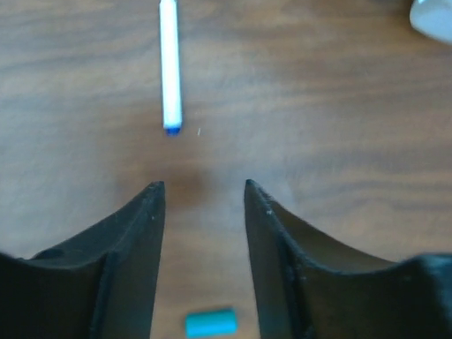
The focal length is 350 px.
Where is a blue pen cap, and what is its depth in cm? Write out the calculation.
Location: (220, 322)
Endpoints: (186, 327), (237, 320)
Apparent size = sqrt((237 - 186)^2 + (327 - 320)^2) = 51 px
Real size ≈ 3.1 cm
Depth = focal length * real size / apparent size = 350 * 3.1 / 51 = 21.3 cm
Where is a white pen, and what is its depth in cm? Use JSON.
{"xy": [169, 14], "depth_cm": 18.5}
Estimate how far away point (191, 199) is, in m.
0.206
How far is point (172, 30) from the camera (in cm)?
18.7
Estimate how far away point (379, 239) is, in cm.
22.7
